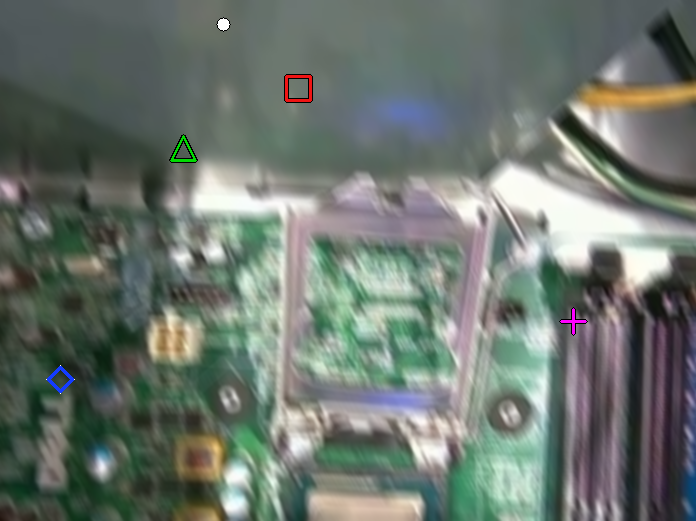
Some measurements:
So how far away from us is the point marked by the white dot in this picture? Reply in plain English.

The estimated depth of the point marked by the white dot from the camera is 0.085 m.

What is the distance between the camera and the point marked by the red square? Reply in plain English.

The point marked by the red square appears at a camera distance of 0.106 m.

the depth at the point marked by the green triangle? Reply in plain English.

The distance from the camera to the point marked by the green triangle is 0.146 m.

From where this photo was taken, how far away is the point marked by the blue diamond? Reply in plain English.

From where the picture was taken, the point marked by the blue diamond is about 0.175 m away.

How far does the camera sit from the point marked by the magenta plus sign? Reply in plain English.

Measured from the camera, the point marked by the magenta plus sign is 0.174 m away.

